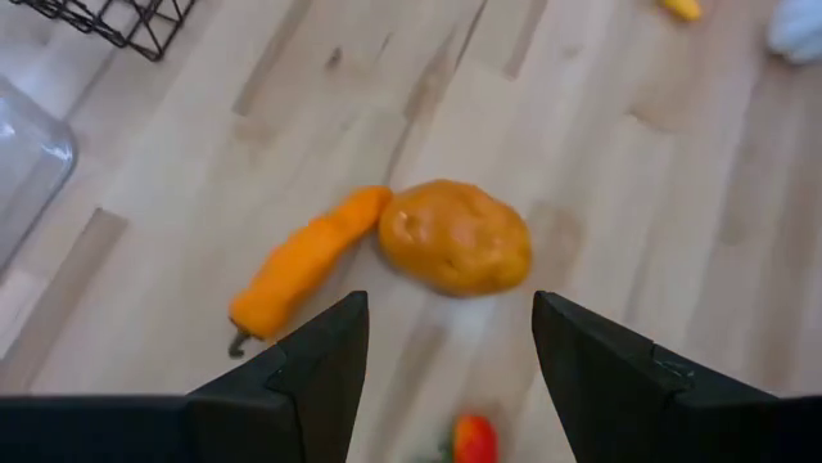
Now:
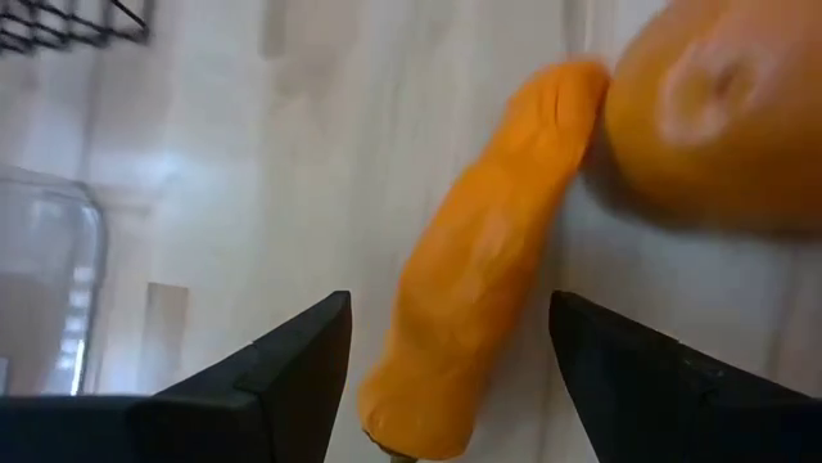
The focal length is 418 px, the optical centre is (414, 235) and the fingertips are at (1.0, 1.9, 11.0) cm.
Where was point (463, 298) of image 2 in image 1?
[299, 271]
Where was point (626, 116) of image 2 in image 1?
[386, 220]
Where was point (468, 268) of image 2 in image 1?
[304, 260]
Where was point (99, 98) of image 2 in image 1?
[103, 78]
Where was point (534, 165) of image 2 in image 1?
[346, 227]
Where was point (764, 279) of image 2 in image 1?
[421, 304]
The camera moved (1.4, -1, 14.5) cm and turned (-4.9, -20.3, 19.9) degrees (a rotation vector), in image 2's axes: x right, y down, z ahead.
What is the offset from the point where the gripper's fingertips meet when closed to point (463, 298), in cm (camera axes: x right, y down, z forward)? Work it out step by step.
In image 1: (299, 271)
Lens distortion: small
Corrected for the turn = (299, 271) rotated by (4.9, 20.3, -19.9) degrees = (460, 246)
Disparity in y = 246 − 298 = -52 px
Pixels from centre = 246 − 235 = 11 px
Depth = (focal length × move down − pixels from centre × move ahead) ÷ disparity = (418 × (-1) − 11 × 14.5) ÷ (-52) = (-418 − 159.5) ÷ (-52) = -577.5 ÷ (-52) = 11.1 cm
Right of the camera = (x − centre x) × depth ÷ focal length = (463 − 414) × 11.1 ÷ 418 = 1.3 cm
Down from the camera = (y − centre y) × depth ÷ focal length = (298 − 235) × 11.1 ÷ 418 = 1.7 cm
From the fingertips = (right, down, depth) − fingertips = (1.3, 1.7, 11.1) − (1.0, 1.9, 11.0) = (0.3, -0.2, 0.1) cm
Would closing now pinch that exact spot? yes
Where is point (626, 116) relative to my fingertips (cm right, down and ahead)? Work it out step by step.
In image 1: (386, 220)
Lens distortion: small
Corrected for the turn = (386, 220) rotated by (4.9, 20.3, -19.9) degrees = (525, 168)
Disparity in x = 525 − 626 = -101 px
Pixels from centre = 525 − 414 = 111 px
Depth = (focal length × move right − pixels from centre × move ahead) ÷ disparity = (418 × 1.4 − 111 × 14.5) ÷ (-101) = (585.2 − 1609.5) ÷ (-101) = -1024.3 ÷ (-101) = 10.1 cm
Right of the camera = (x − centre x) × depth ÷ focal length = (626 − 414) × 10.1 ÷ 418 = 5.1 cm
Down from the camera = (y − centre y) × depth ÷ focal length = (116 − 235) × 10.1 ÷ 418 = -2.9 cm
From the fingertips = (right, down, depth) − fingertips = (5.1, -2.9, 10.1) − (1.0, 1.9, 11.0) = (4.1, -4.8, -0.9) cm
Would closing now pinch that exact spot? no
